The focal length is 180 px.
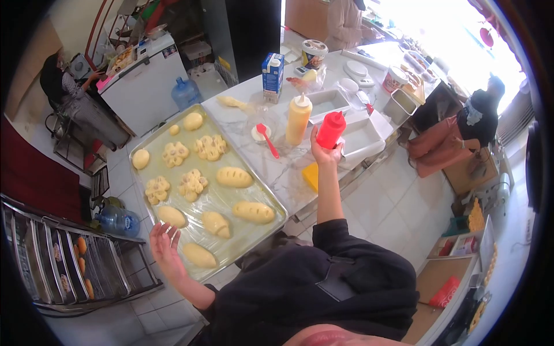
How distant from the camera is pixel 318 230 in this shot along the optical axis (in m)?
0.414

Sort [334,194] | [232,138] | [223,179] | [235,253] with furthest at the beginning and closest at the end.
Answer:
[232,138] → [223,179] → [235,253] → [334,194]

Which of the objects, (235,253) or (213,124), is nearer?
(235,253)

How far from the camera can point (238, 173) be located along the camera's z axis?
54.3 centimetres

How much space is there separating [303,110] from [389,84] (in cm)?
67.7

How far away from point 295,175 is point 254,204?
0.551 feet

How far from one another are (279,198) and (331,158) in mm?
223

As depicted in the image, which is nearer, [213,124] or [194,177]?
[194,177]

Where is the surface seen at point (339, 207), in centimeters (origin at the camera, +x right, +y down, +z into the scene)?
(17.0, 9.8, 40.8)

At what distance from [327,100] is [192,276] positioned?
82.4cm

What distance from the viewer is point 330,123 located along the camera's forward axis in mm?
439

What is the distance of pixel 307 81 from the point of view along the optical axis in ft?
2.264

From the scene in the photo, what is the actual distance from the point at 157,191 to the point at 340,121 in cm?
61.7

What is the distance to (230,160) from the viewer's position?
1.976 feet

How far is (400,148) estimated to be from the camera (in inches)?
58.41

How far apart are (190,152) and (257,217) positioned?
0.341 meters

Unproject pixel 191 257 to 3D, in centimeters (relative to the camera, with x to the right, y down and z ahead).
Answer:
(-24.7, 28.0, 46.5)

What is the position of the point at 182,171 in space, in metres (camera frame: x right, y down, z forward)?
(-0.315, 0.012, 0.585)

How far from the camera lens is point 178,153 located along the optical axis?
57.5 cm

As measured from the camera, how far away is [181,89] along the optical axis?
1.258 metres

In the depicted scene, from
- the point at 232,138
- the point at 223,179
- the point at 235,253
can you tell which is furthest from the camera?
the point at 232,138

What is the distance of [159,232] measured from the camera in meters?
0.297

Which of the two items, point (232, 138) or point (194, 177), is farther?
point (232, 138)
